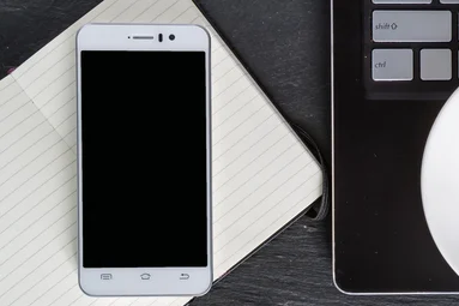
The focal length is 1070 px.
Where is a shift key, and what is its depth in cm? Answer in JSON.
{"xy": [411, 25], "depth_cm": 53.5}
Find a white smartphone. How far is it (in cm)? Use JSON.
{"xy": [144, 161], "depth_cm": 55.3}
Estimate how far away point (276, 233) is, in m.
0.560
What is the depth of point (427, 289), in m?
0.556
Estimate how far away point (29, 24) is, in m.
0.560
